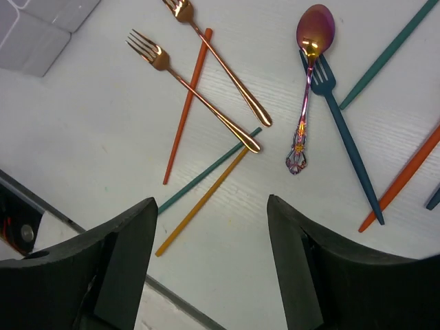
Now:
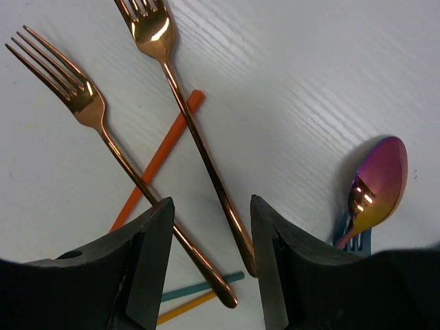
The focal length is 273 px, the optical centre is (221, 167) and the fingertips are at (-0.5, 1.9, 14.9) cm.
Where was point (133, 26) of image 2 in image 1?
[174, 11]
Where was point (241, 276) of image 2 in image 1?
[260, 130]
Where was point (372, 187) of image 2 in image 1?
[314, 38]
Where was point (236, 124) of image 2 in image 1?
[231, 37]
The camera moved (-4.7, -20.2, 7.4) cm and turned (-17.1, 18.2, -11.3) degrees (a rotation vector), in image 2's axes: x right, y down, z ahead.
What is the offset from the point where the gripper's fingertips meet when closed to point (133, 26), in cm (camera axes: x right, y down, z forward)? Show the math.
Same point in image 1: (174, 11)
Lens distortion: small
Corrected for the turn = (174, 11) rotated by (17.1, -18.2, 11.3) degrees = (104, -174)
Disparity in y = -174 - 26 = -200 px
Pixels from centre = -174 - 167 = -341 px
Depth = (focal length * move down - pixels from centre * move ahead) / disparity = (273 * (-20.2) - (-341) * 7.4) / (-200) = (-5514.6 - (-2523.4)) / (-200) = -2991.2 / (-200) = 15.0 cm
Right of the camera = (x - centre x) * depth / focal length = (133 - 221) * 15.0 / 273 = -4.8 cm
Down from the camera = (y - centre y) * depth / focal length = (26 - 167) * 15.0 / 273 = -7.7 cm
From the fingertips = (right, down, depth) - fingertips = (-4.8, -7.7, 15.0) - (-0.5, 1.9, 14.9) = (-4.3, -9.6, 0.1) cm
If I closed now, would that point be between the fingertips? no
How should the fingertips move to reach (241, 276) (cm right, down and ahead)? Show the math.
Same point in image 1: (260, 130)
Lens distortion: small
Corrected for the turn = (260, 130) rotated by (17.1, -18.2, 11.3) degrees = (188, 41)
Disparity in y = 41 - 276 = -235 px
Pixels from centre = 41 - 167 = -126 px
Depth = (focal length * move down - pixels from centre * move ahead) / disparity = (273 * (-20.2) - (-126) * 7.4) / (-235) = (-5514.6 - (-932.4)) / (-235) = -4582.2 / (-235) = 19.5 cm
Right of the camera = (x - centre x) * depth / focal length = (241 - 221) * 19.5 / 273 = 1.4 cm
Down from the camera = (y - centre y) * depth / focal length = (276 - 167) * 19.5 / 273 = 7.8 cm
From the fingertips = (right, down, depth) - fingertips = (1.4, 7.8, 19.5) - (-0.5, 1.9, 14.9) = (1.9, 5.9, 4.6) cm
If I closed now, would that point be between the fingertips? no
